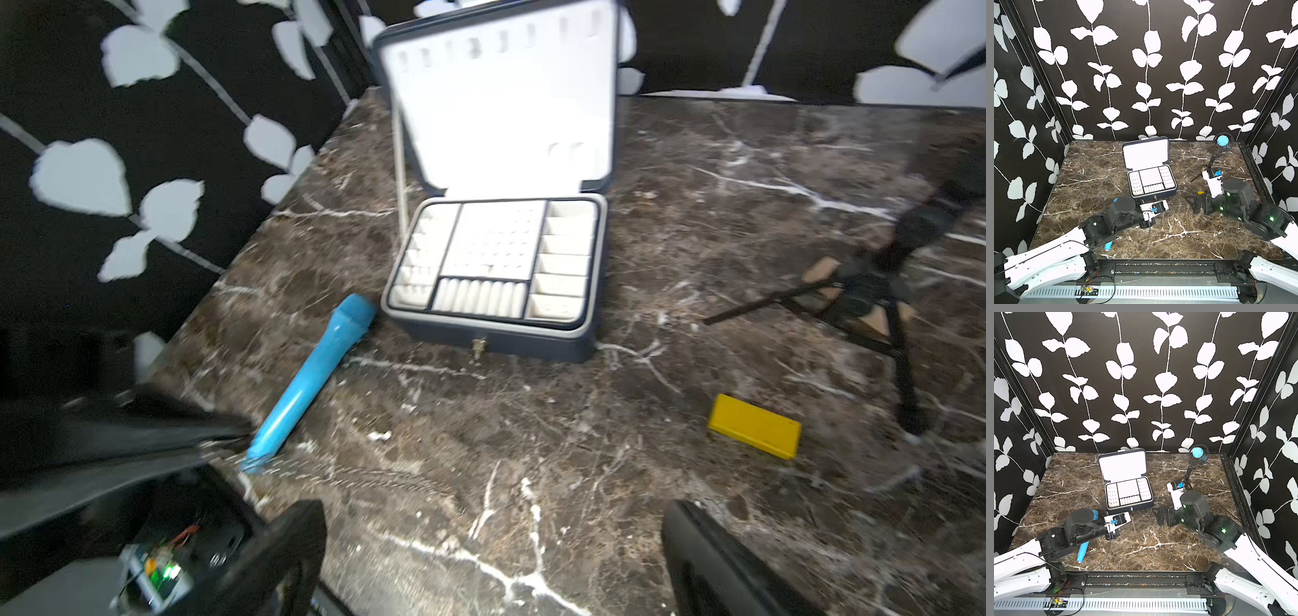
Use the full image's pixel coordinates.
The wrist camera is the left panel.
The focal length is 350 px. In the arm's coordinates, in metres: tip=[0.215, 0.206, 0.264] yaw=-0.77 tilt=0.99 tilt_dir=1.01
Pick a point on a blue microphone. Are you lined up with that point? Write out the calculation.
Blue microphone: pixel (314, 378)
Where the gripper would land if it went straight down: (576, 518)
Offset right in the picture ≈ -0.305 m
Offset up in the picture ≈ 0.142 m
Picture right, in the arm's axes = (cos(yaw), sin(yaw)) = (cos(-0.77), sin(-0.77)) = (0.718, -0.696)
Picture up, in the arm's axes = (-sin(yaw), cos(yaw)) = (0.696, 0.718)
Move = offset right × picture right + offset up × picture up = -0.305 × (0.718, -0.696) + 0.142 × (0.696, 0.718) = (-0.120, 0.314) m
New position = tip + move = (0.215, 0.206) + (-0.120, 0.314) = (0.095, 0.520) m
Distance to move = √((-0.120)² + 0.314²) = 0.336 m
Lined up (within 0.02 m)? 0.336 ≥ 0.02, so no
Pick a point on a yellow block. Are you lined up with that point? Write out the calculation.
Yellow block: pixel (755, 425)
Where the gripper would land if it went straight down: (576, 518)
Offset right in the picture ≈ 0.157 m
Offset up in the picture ≈ 0.066 m
Picture right, in the arm's axes = (cos(yaw), sin(yaw)) = (cos(-0.77), sin(-0.77)) = (0.718, -0.696)
Picture up, in the arm's axes = (-sin(yaw), cos(yaw)) = (0.696, 0.718)
Move = offset right × picture right + offset up × picture up = 0.157 × (0.718, -0.696) + 0.066 × (0.696, 0.718) = (0.159, -0.062) m
New position = tip + move = (0.215, 0.206) + (0.159, -0.062) = (0.374, 0.144) m
Distance to move = √(0.159² + (-0.062)²) = 0.171 m
Lined up (within 0.02 m)? 0.171 ≥ 0.02, so no
